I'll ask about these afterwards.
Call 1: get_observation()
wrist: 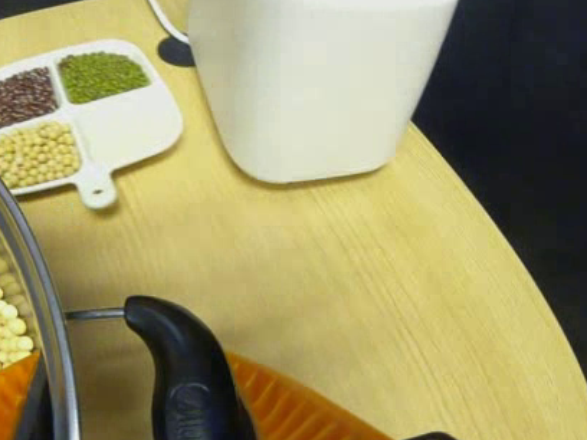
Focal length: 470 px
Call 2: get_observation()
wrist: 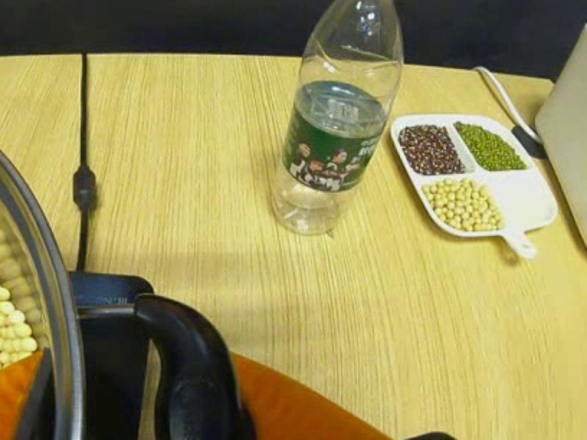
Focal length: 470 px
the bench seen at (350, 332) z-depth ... 0.301 m.
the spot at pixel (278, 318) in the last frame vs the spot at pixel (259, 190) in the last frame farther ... The spot at pixel (259, 190) in the last frame.
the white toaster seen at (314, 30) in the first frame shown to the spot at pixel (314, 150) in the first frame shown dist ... 0.089 m.
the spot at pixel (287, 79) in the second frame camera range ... 0.496 m.
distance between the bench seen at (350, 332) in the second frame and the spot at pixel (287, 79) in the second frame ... 0.327 m.
